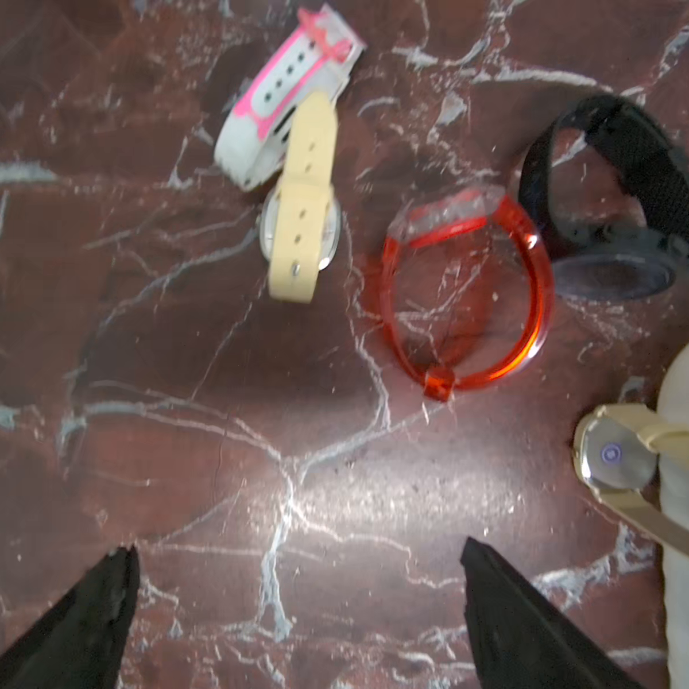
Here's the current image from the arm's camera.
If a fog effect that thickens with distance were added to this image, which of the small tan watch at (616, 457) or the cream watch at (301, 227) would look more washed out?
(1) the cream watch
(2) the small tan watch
2
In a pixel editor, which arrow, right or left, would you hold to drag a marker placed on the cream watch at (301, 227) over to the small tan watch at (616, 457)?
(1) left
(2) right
2
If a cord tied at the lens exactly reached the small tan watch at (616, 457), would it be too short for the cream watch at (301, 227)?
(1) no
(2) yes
1
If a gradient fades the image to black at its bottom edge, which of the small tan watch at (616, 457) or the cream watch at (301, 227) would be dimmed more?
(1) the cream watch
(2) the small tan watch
2
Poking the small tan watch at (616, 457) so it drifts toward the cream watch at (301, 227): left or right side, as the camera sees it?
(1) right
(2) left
1
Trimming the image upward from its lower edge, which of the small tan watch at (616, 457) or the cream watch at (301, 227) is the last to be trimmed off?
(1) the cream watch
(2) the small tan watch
1
